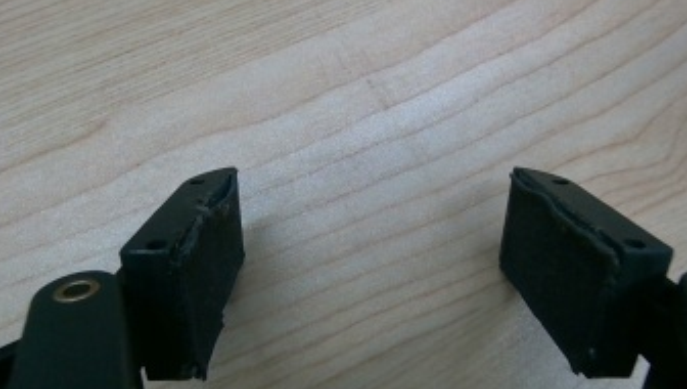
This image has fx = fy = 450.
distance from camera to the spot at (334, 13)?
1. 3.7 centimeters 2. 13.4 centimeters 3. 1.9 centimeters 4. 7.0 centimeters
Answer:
2
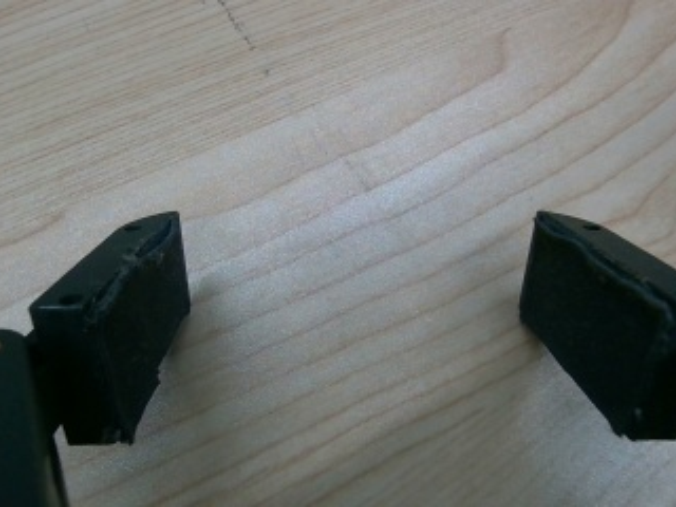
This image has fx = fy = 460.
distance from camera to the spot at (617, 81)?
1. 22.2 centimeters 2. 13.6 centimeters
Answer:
2
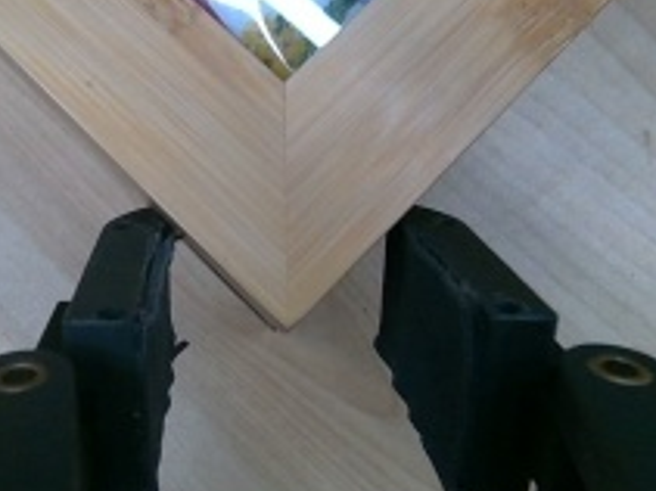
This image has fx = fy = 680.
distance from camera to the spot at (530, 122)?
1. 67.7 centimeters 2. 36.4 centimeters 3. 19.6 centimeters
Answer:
3
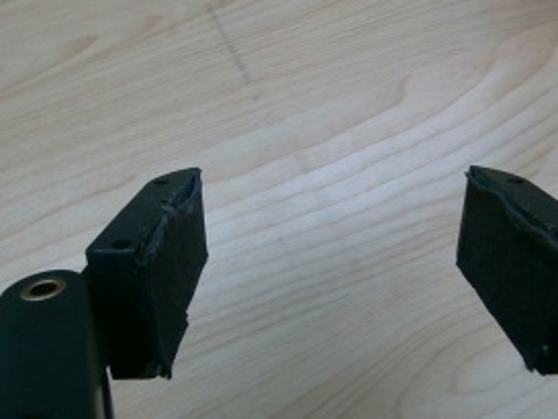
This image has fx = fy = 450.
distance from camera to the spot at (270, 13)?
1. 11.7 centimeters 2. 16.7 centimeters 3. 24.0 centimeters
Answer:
3
